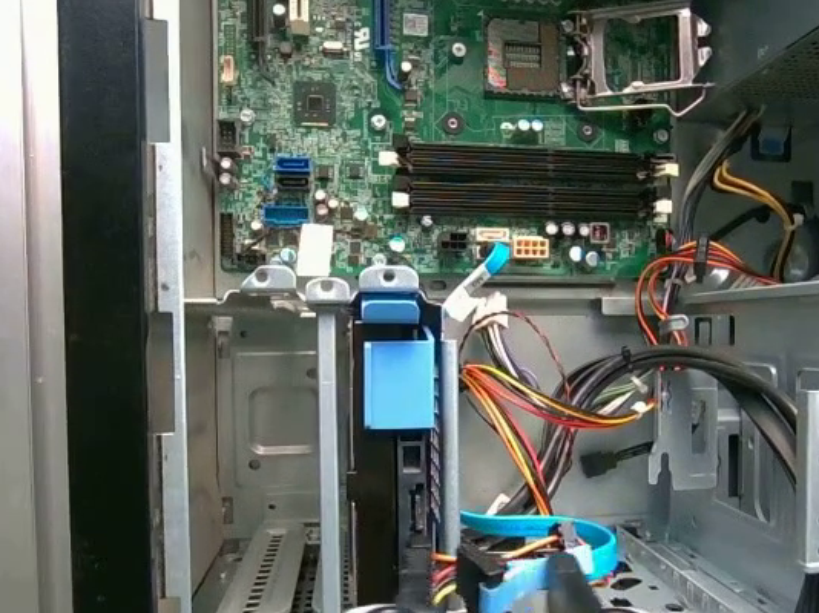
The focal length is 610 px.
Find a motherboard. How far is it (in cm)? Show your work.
Pixel: (394, 114)
Edge pixels: (218, 120), (669, 124)
Size in pixels = sqrt((669 - 218)^2 + (124 - 120)^2) = 451 px
Actual size ≈ 23.9 cm
Depth = focal length * actual size / size in pixels = 610 * 23.9 / 451 = 32.3 cm
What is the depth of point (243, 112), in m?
0.300
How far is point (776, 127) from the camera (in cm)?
35.7
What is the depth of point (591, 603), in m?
0.119
